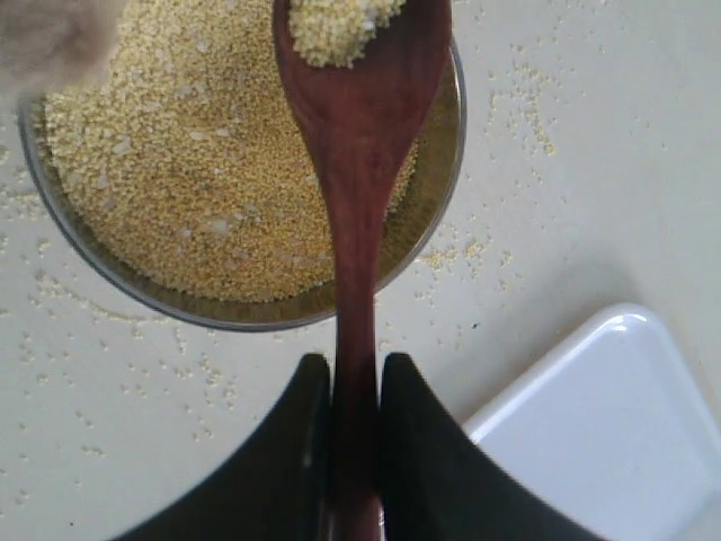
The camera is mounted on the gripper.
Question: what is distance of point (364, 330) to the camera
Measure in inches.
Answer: 4.2 inches, roughly.

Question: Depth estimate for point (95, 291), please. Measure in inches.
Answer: That's 9.0 inches.

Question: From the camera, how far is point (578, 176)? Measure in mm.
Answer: Its depth is about 285 millimetres.

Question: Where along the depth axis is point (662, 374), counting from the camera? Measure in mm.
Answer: 320 millimetres, roughly.

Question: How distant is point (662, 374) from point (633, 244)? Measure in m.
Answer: The distance is about 0.080 metres.

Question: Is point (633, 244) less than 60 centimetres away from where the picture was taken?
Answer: Yes.

